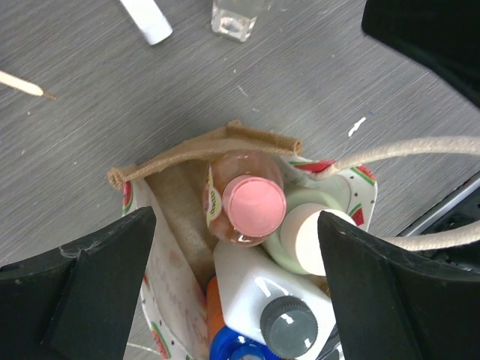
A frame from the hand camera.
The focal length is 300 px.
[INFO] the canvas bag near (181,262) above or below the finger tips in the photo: Below
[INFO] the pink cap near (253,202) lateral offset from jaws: Right: 0.9 centimetres
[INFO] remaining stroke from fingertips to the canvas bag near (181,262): 5.6 centimetres
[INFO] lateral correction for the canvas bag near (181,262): Left
